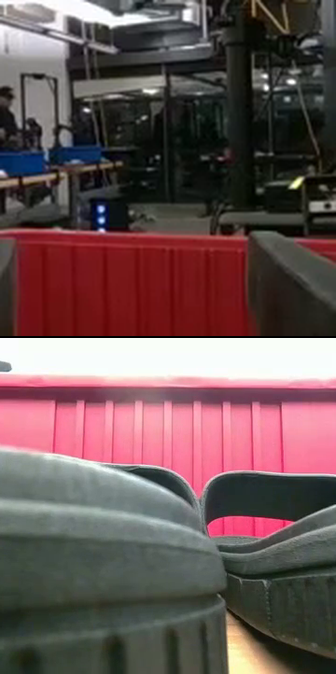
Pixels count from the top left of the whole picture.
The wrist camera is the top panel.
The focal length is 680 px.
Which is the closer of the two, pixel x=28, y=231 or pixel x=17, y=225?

Closer: pixel x=28, y=231

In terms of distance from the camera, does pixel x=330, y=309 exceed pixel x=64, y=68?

no

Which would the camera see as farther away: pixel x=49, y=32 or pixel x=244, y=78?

pixel x=49, y=32

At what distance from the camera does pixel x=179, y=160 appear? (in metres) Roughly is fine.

Depth: 5.8 m.

